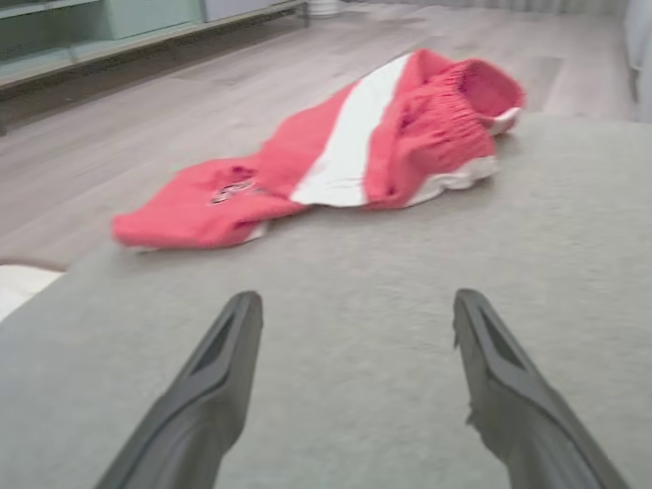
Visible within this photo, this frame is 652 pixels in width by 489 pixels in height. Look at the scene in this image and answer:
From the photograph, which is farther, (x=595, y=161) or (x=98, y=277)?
(x=595, y=161)

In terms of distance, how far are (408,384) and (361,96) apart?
219mm

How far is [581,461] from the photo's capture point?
62 mm

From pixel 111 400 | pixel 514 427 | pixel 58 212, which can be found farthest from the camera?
pixel 58 212

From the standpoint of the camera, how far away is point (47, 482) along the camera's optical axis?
17.8 centimetres

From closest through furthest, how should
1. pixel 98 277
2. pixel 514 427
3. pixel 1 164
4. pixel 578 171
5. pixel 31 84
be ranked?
pixel 514 427 < pixel 98 277 < pixel 578 171 < pixel 1 164 < pixel 31 84

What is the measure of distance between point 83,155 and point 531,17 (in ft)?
9.275

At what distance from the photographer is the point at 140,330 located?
0.759 ft

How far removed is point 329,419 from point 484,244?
0.125 metres

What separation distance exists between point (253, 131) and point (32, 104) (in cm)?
91.3

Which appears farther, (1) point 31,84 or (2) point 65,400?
(1) point 31,84

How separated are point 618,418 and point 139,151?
139.3 centimetres

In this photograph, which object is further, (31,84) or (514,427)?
(31,84)

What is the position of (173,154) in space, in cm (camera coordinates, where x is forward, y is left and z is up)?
(133.9, 40.6, 23.9)

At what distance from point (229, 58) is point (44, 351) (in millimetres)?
2249

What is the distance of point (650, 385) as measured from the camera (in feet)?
0.556

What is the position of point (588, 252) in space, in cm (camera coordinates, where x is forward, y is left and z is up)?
(23.3, -13.1, -0.4)

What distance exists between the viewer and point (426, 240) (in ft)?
0.843

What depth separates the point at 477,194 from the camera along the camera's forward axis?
0.957ft

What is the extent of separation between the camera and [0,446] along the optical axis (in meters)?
0.194

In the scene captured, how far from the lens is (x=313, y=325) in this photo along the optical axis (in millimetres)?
217

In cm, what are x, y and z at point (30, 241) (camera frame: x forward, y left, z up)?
(99.5, 58.9, 0.6)

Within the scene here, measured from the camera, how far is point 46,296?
271mm
